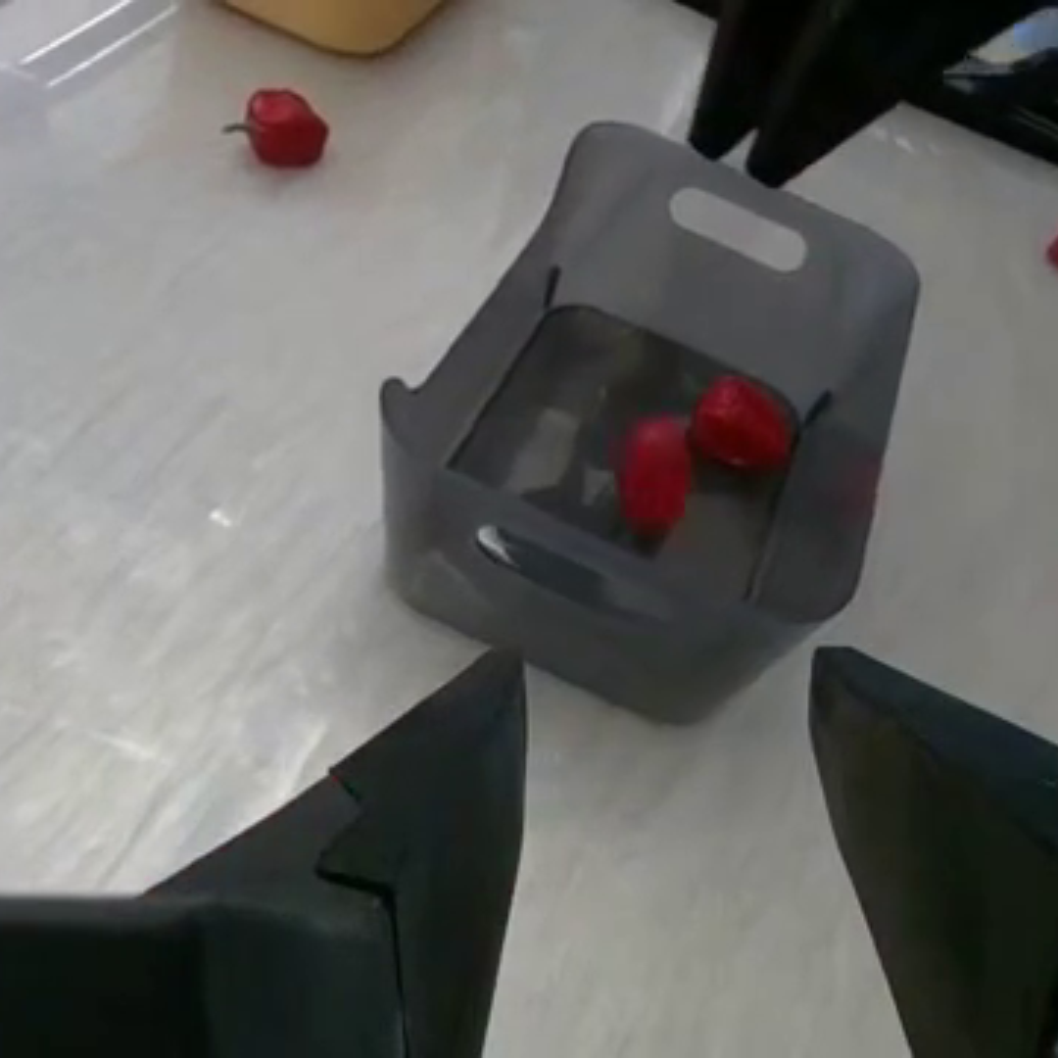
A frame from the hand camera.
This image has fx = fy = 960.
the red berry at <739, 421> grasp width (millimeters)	40
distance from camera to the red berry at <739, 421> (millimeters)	362
